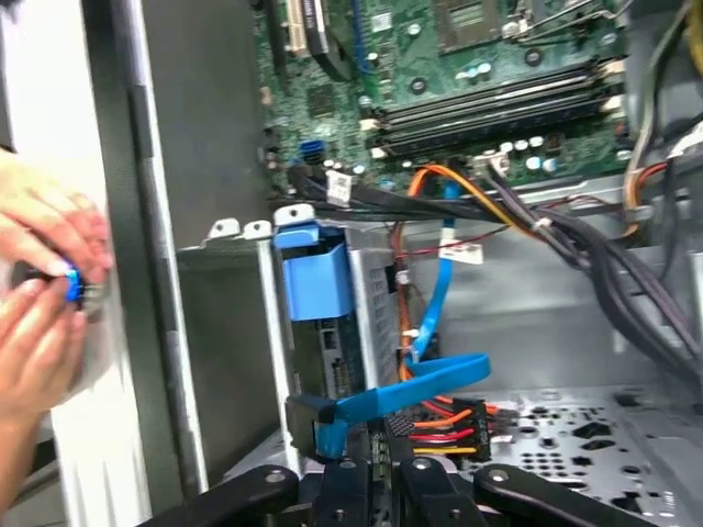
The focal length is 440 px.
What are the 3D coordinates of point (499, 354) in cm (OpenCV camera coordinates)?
(10.8, 6.1, 31.1)

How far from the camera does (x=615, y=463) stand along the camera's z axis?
210 mm

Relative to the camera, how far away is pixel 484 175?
0.857 feet

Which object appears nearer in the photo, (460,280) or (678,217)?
(678,217)

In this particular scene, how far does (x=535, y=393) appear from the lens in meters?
0.304

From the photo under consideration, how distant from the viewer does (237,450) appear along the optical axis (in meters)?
0.230

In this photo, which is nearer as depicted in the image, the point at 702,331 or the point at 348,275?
the point at 702,331

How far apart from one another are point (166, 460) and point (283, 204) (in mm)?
167

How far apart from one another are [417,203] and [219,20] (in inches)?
7.21

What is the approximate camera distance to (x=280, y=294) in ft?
0.622

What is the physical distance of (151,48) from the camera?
19.4cm

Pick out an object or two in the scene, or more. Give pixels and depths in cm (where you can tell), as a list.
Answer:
- disk (316,276): 18.0 cm
- multicoloured power connector (436,422)

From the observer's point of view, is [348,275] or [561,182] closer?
[348,275]

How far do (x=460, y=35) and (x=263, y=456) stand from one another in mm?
290

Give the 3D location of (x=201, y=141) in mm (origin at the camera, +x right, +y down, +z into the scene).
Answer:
(-81, -70, 239)

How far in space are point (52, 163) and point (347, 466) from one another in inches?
18.11

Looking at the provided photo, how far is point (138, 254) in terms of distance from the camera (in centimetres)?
18.6

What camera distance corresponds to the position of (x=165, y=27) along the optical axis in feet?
0.693
